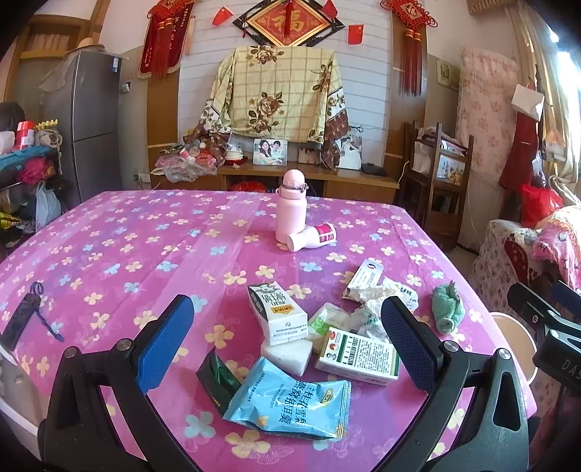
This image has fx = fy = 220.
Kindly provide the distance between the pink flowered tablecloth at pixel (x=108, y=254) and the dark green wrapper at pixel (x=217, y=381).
17.6 inches.
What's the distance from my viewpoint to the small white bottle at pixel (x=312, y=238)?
19.4 inches.
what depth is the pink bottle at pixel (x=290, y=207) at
19.0 inches.
